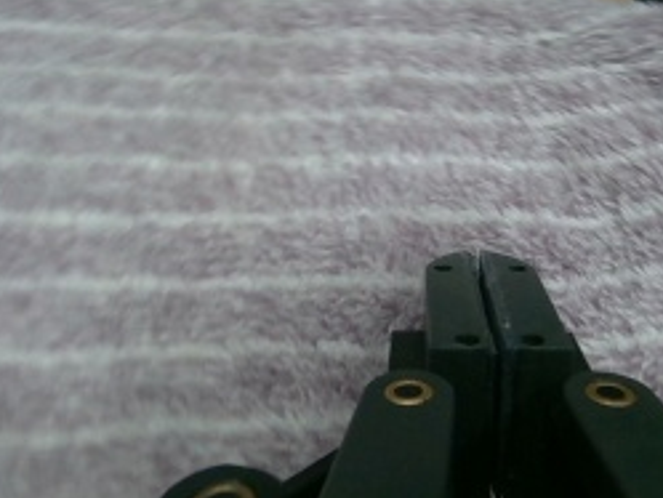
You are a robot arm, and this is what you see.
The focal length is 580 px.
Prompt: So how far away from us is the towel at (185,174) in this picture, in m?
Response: Roughly 0.137 m.

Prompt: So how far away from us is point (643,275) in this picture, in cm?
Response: Point (643,275) sits about 10.8 cm away.

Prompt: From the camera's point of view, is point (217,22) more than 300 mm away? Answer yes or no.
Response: no

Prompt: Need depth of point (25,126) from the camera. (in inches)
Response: I'd estimate 6.2 in.

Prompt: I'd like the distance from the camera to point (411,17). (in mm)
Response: I'd say 159 mm.

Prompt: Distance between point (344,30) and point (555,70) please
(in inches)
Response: Somewhere around 2.3 in.

